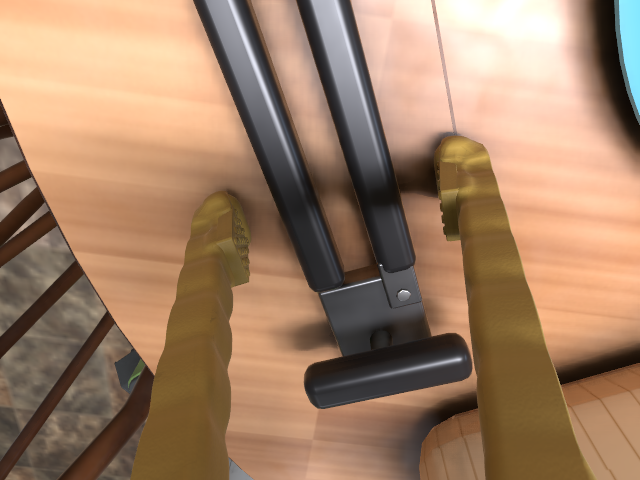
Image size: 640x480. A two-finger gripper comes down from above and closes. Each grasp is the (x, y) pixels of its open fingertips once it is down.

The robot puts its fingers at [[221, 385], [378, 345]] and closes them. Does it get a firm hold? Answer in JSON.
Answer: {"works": false, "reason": "finger_hits_object"}

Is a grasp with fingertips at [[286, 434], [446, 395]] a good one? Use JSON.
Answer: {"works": false, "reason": "misses"}

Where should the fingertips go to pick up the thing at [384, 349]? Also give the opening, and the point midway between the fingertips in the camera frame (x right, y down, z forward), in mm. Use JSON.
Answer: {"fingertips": [[293, 357], [477, 310]], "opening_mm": 86, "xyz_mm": [28, 43, 197]}

